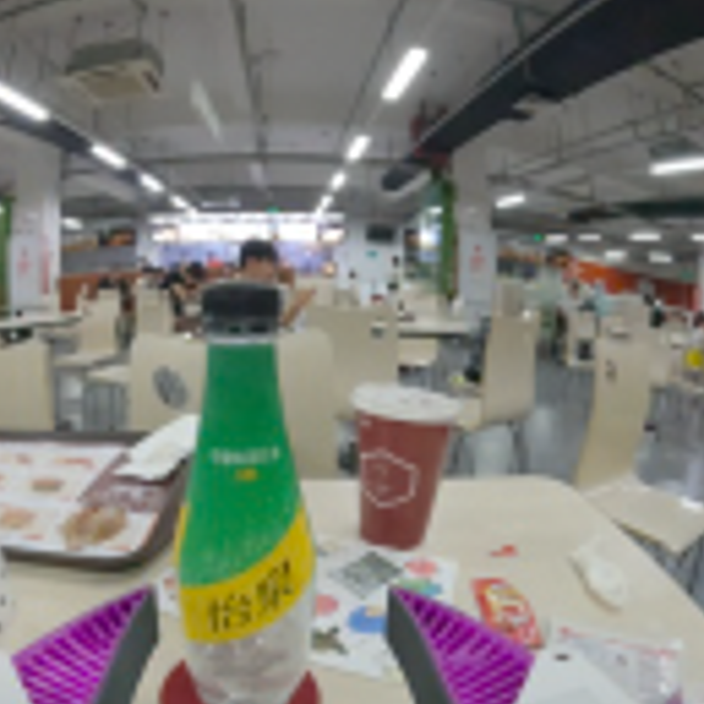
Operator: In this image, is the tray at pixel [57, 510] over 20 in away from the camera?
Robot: no
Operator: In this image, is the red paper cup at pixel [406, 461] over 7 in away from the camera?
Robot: yes
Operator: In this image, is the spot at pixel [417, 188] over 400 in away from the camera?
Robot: no
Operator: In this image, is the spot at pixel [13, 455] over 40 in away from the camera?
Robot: no
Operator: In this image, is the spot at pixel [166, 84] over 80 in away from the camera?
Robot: yes
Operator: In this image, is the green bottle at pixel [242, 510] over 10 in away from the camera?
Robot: no
